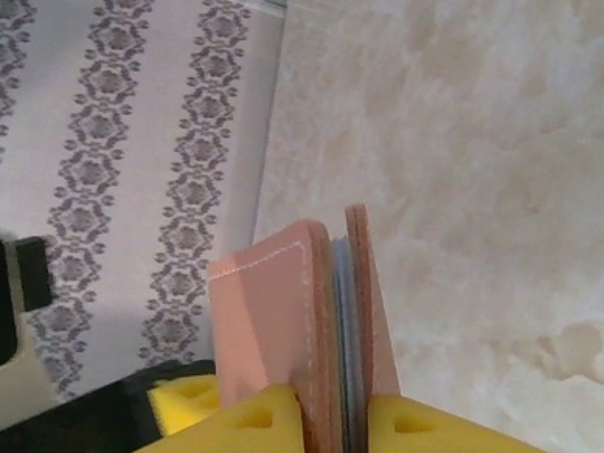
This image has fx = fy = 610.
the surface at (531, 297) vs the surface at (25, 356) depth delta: 125 millimeters
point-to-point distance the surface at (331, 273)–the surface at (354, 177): 449 millimeters
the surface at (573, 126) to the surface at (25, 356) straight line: 267 millimeters
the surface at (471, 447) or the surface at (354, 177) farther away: the surface at (354, 177)
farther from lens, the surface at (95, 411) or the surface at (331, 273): the surface at (95, 411)
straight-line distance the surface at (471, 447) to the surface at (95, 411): 153 millimeters
